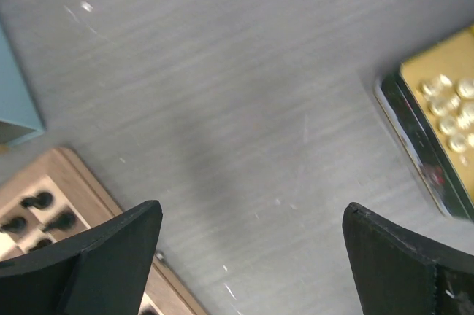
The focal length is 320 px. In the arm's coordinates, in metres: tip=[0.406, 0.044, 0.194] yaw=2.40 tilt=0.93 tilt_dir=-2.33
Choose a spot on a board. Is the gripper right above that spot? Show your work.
Board: pixel (51, 203)
Where the gripper would land: (247, 198)
Gap right in the image ≈ -0.185 m
Gap up in the image ≈ -0.004 m
Image right, in the arm's axes = (cos(yaw), sin(yaw)) = (cos(2.40), sin(2.40)) = (-0.737, 0.675)
Image up, in the arm's axes = (-sin(yaw), cos(yaw)) = (-0.675, -0.737)
Move = gap right * image right + gap up * image up = -0.185 * (-0.737, 0.675) + (-0.004) * (-0.675, -0.737) = (0.139, -0.122) m
Target = tip + move = (0.406, 0.044) + (0.139, -0.122) = (0.545, -0.078) m
Distance to move = sqrt(0.139^2 + (-0.122)^2) = 0.185 m
Lined up (within 0.02 m)? 0.185 >= 0.02, so no
